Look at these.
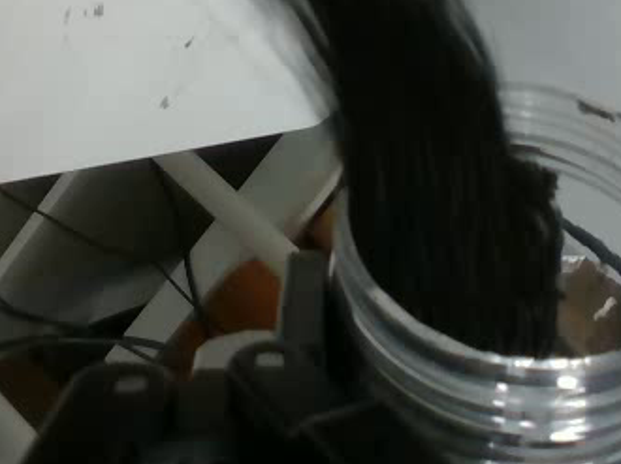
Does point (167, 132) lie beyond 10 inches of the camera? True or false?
true
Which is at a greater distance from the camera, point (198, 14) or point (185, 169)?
point (185, 169)
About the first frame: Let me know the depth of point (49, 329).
69.9 inches
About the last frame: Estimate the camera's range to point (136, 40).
21.5 inches
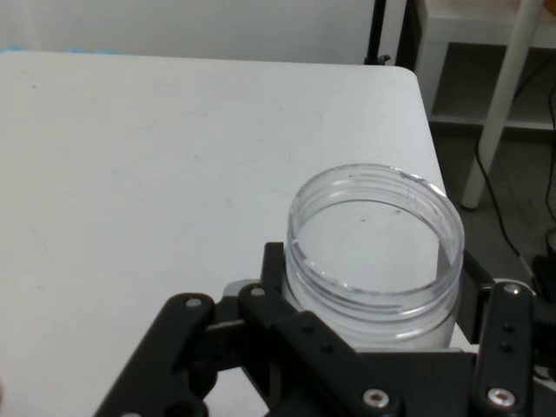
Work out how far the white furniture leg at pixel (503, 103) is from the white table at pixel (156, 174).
32.4 inches
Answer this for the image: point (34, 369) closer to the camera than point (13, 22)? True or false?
true
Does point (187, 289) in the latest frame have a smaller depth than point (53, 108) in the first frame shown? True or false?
true
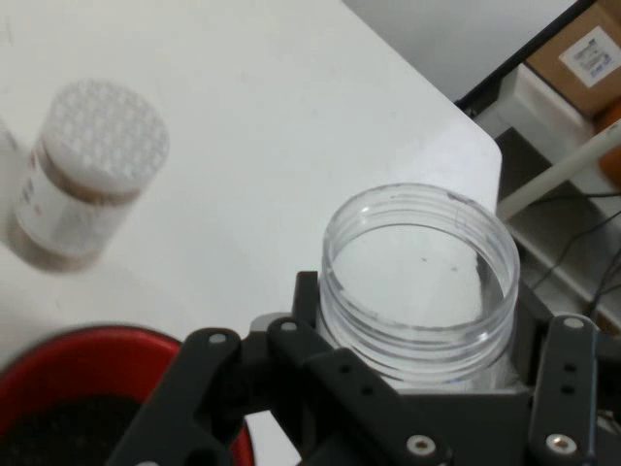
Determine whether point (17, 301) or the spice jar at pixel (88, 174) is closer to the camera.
the spice jar at pixel (88, 174)
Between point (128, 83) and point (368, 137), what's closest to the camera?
point (128, 83)
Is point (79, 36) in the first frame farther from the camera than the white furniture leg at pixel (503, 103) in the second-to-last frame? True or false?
false
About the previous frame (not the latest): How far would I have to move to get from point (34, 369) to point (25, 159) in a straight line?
10.5 inches
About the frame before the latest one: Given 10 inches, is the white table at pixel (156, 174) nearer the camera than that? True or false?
false
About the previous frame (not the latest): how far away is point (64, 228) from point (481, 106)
41.6 inches
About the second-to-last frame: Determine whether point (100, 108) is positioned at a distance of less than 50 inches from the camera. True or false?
true
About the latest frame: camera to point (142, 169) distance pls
12.6 inches
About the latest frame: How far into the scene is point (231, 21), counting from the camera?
24.5 inches
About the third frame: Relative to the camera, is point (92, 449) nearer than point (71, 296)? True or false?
true
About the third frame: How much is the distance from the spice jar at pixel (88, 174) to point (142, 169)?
1.1 inches
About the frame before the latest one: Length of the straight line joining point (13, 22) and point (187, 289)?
36.0 inches
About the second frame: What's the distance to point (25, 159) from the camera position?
22.6 inches
